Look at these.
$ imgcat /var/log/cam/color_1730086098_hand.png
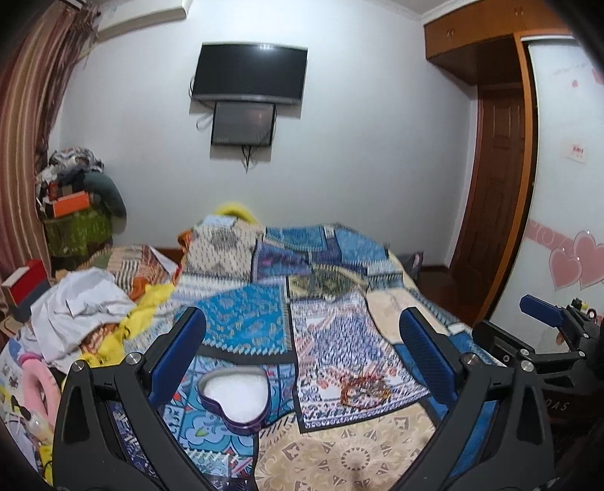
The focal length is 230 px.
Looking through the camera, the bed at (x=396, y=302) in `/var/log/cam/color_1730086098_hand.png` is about 20.4 inches away.
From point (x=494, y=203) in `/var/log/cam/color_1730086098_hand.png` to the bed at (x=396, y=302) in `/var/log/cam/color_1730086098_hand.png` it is 70.6 inches.
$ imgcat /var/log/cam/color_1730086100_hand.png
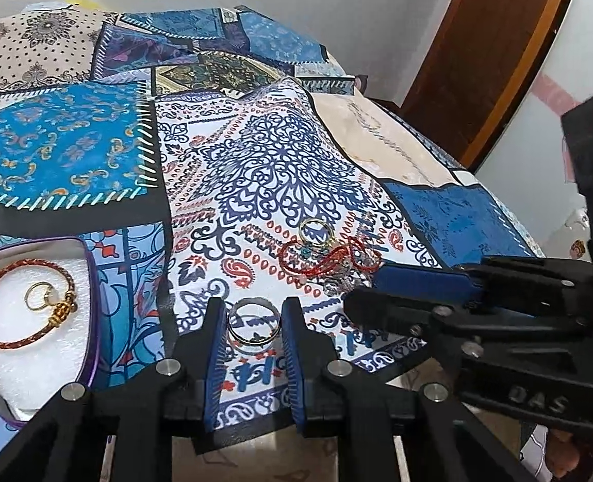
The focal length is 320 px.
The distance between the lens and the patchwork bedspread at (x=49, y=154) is 7.8 inches.
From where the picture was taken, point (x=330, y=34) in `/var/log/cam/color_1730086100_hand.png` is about 60.2 inches away.
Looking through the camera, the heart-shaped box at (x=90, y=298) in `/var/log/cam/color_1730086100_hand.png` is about 4.7 inches away.
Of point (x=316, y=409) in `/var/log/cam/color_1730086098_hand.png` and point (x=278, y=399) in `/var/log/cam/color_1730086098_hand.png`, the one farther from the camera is point (x=278, y=399) in `/var/log/cam/color_1730086098_hand.png`.
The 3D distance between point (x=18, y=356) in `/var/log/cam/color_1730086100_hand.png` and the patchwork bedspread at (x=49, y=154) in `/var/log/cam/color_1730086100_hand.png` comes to 7.3 inches.
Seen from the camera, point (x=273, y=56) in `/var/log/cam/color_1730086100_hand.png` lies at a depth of 24.3 inches.
